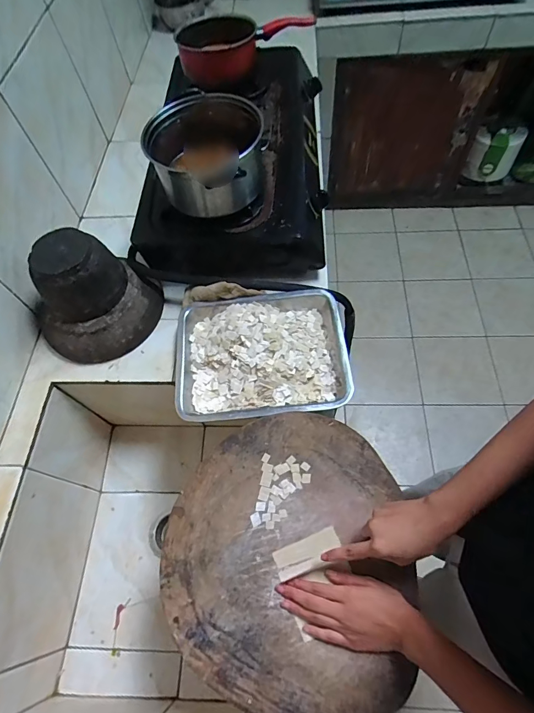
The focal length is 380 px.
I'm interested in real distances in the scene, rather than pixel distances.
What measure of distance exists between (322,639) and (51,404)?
0.61 meters

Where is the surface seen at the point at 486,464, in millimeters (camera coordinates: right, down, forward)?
(245, 120, 425)

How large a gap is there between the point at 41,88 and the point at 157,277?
44.9 cm

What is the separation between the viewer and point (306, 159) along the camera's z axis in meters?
0.84

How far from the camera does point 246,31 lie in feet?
2.68

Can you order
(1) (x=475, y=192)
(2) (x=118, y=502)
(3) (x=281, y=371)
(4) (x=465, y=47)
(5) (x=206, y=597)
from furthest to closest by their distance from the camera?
(1) (x=475, y=192)
(4) (x=465, y=47)
(2) (x=118, y=502)
(3) (x=281, y=371)
(5) (x=206, y=597)

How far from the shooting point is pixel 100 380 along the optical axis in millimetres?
723

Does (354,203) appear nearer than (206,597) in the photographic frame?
No

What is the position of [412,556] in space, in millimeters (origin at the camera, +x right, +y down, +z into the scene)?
(164, 225, 430)

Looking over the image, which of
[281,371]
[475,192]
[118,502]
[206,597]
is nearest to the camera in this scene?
[206,597]

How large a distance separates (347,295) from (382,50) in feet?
2.77

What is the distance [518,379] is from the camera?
1.41 m

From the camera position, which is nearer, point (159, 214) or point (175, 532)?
point (175, 532)

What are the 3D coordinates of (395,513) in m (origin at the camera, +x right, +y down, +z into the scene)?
(0.153, 0.187, 0.453)

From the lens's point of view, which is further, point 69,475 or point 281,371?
point 69,475

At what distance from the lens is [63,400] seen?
30.19 inches

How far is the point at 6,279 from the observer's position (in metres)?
0.69

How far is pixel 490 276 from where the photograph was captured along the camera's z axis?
1620mm

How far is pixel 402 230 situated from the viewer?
5.808ft

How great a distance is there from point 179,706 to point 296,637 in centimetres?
39.1

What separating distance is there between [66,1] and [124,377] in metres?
0.84

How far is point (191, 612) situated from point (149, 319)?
0.49 m

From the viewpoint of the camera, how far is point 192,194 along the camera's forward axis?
658 millimetres
